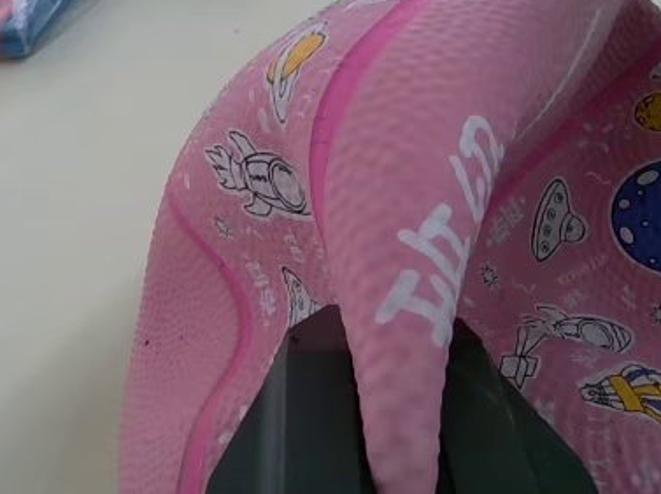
(1) pixel column 658, row 21 or pixel column 28, row 98 nearer to camera
A: pixel column 658, row 21 B: pixel column 28, row 98
Solution: A
(2) What depth would a depth sensor at the camera report for pixel column 100, row 30?
A: 28 cm B: 45 cm
Solution: B
(3) Work out how far pixel column 253, row 72 is from the camera's viewpoint.
A: 48 cm B: 5 cm C: 11 cm D: 23 cm
Solution: C
(4) Would pixel column 335, row 375 be farther from the viewpoint than pixel column 211, row 127?
A: No B: Yes
Solution: A
(5) Find the distance between pixel column 428, row 433 and the camera.
A: 6 cm B: 3 cm
Solution: A
